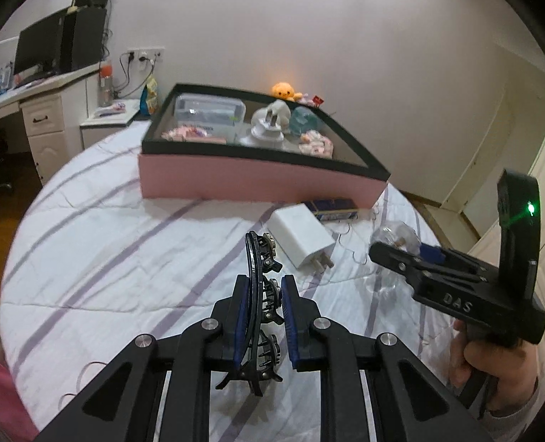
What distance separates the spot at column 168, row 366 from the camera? 0.058 m
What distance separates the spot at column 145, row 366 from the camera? 0.048 m
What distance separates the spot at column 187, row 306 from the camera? 0.125 m
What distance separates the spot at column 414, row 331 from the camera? 0.157 m
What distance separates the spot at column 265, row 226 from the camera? 0.200 m
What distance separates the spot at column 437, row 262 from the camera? 0.171 m
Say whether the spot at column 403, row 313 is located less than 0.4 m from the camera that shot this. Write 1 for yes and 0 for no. 1
